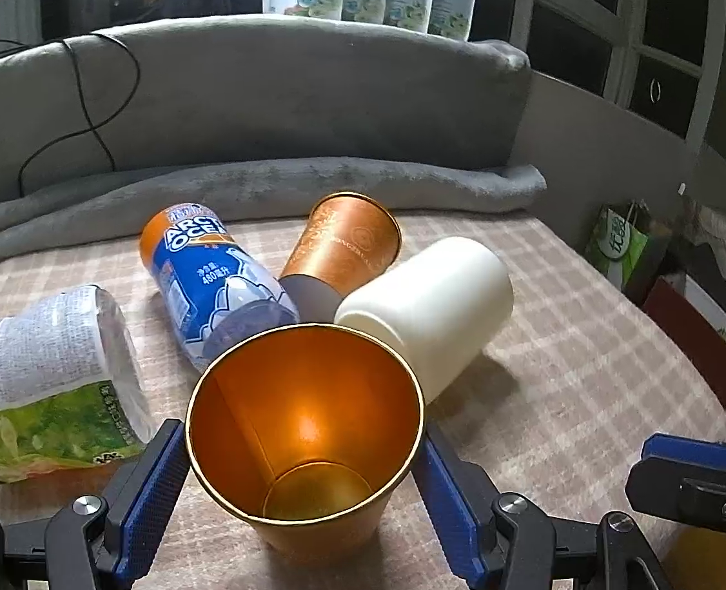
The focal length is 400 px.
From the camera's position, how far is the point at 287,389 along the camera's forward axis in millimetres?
140

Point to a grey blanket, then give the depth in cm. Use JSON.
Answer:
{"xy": [244, 183], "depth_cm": 34.9}

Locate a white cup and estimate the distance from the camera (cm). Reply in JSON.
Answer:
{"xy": [430, 312], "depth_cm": 19.0}

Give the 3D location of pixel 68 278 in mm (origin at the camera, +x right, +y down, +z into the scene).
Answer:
(-243, -18, 265)

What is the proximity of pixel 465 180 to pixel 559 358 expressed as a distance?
231 mm

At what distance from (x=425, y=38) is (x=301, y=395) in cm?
40.2

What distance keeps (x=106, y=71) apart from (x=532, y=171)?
0.488 m

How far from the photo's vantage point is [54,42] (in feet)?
0.748

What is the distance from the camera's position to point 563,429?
221 mm

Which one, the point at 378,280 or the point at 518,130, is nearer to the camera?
the point at 378,280

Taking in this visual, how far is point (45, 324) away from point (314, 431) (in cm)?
11.9

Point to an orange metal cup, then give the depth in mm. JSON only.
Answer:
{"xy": [308, 442], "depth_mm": 153}

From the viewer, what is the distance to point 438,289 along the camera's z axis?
0.659 feet

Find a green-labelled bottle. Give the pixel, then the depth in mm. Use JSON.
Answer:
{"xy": [37, 390], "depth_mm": 110}

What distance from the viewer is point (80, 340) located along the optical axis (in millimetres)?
123

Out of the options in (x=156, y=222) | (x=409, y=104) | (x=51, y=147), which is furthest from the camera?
(x=409, y=104)

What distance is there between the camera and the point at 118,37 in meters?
0.249

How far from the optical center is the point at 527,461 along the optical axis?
200 mm

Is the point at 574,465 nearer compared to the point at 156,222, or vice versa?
the point at 574,465

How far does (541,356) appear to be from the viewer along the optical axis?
0.896 feet

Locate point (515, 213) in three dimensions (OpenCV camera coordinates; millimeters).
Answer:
(196, -105, 474)

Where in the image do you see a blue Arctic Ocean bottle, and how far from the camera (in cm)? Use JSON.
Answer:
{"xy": [211, 279], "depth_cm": 19.0}
